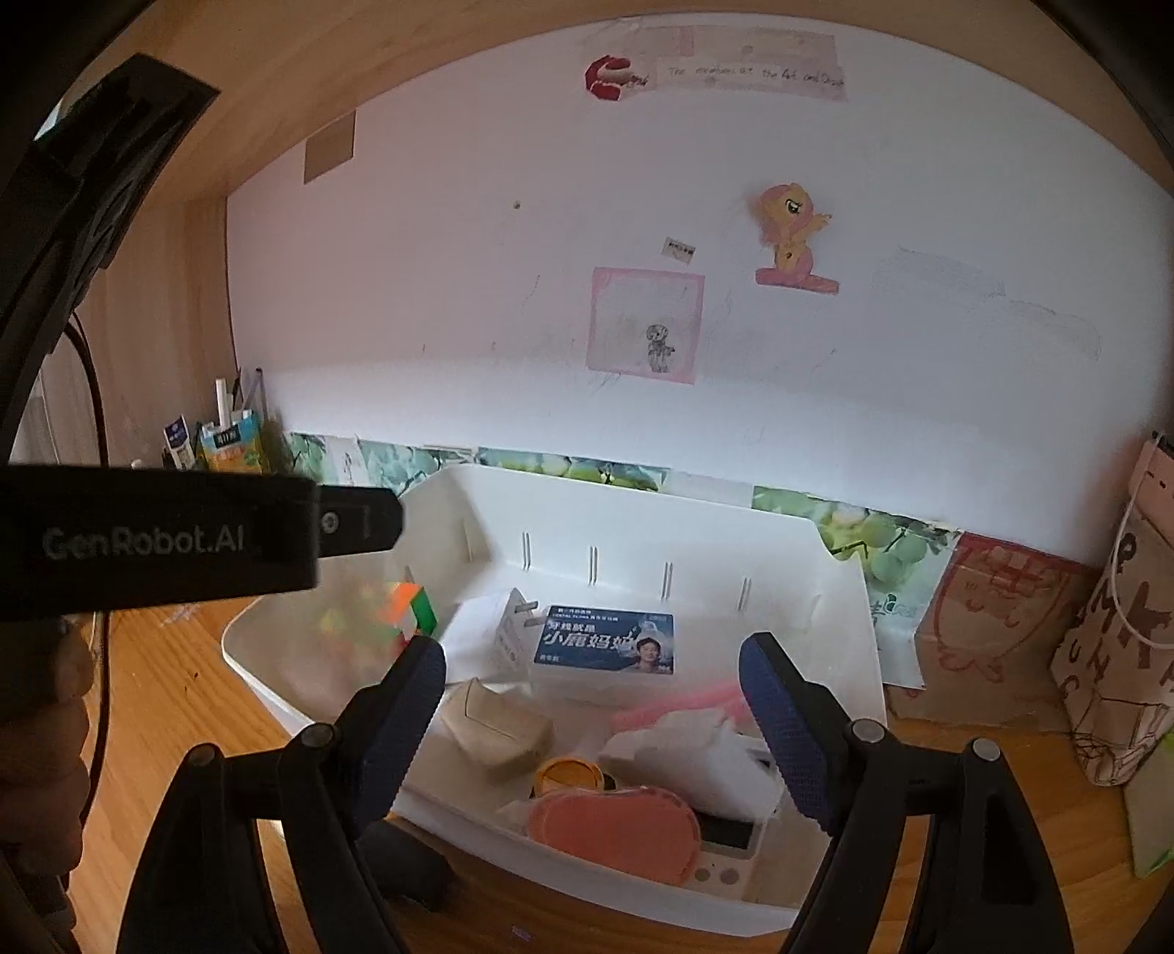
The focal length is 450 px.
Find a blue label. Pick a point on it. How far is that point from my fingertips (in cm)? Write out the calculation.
Where the fingertips would meet: pixel (598, 643), depth ≈ 12.9 cm
Blue label: pixel (613, 641), depth ≈ 26.3 cm
Ahead = object depth - fingertip depth = 26.3 - 12.9 = 13.4 cm
Right of the fingertips ≈ 1.0 cm
Down from the fingertips ≈ 3.6 cm
Distance = sqrt(ahead^2 + right^2 + down^2) = sqrt(13.4^2 + 1.0^2 + 3.6^2) = 13.9 cm
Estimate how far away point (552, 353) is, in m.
0.301
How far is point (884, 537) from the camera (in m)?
0.265
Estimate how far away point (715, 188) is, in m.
0.212
